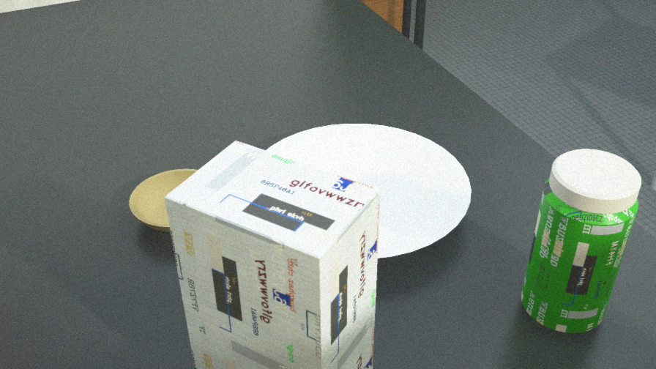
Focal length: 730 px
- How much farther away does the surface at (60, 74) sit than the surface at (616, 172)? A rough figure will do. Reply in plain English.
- 15in farther.
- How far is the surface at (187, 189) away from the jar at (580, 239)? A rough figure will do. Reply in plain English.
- Around 10in, point to point.
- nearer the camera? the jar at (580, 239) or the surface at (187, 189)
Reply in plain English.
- Should be the surface at (187, 189).
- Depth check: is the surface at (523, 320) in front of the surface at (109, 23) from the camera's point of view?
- Yes.
